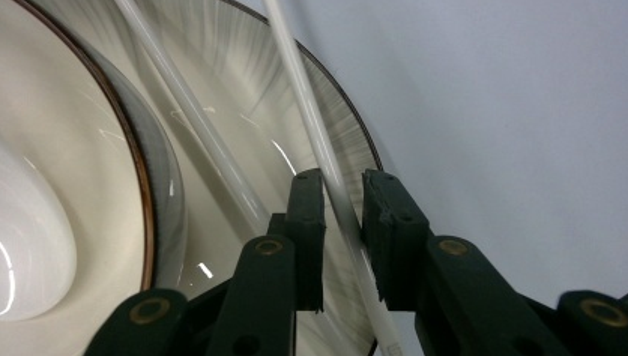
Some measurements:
Prompt: Where in the image do you see a cream ceramic bowl, and how far from the camera (in cm)?
Response: (65,170), 11.3 cm

Prompt: How far off is the brown-edged ceramic plate at pixel (350,138) from whoever took this picture?
Response: about 9.7 cm

